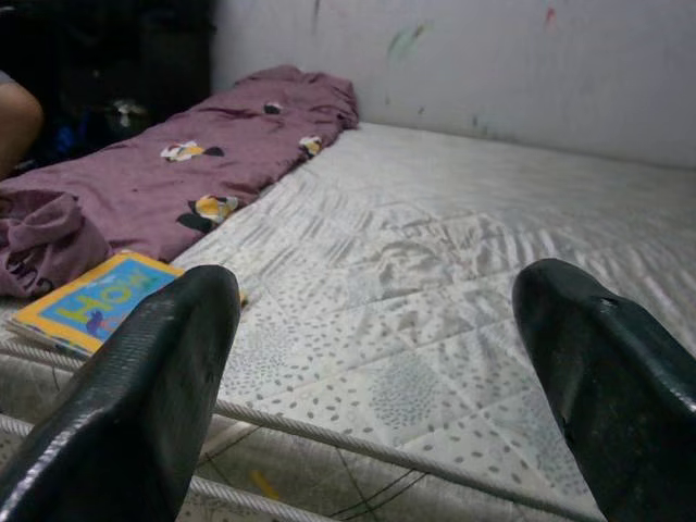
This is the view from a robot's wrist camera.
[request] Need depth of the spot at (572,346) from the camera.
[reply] Maybe 7.7 centimetres.
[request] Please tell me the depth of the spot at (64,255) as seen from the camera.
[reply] About 49.7 centimetres.
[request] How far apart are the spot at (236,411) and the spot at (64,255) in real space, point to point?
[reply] 28.3 centimetres or so.
